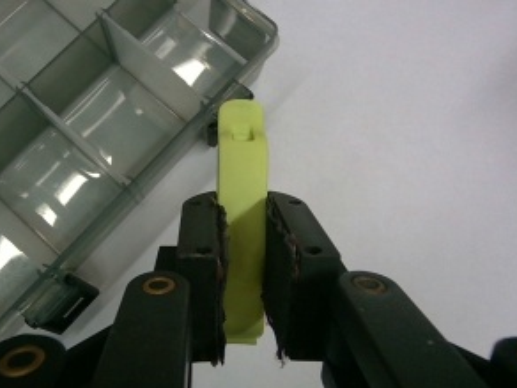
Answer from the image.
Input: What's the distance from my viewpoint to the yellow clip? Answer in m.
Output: 0.086 meters
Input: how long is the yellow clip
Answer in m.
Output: 0.058 meters
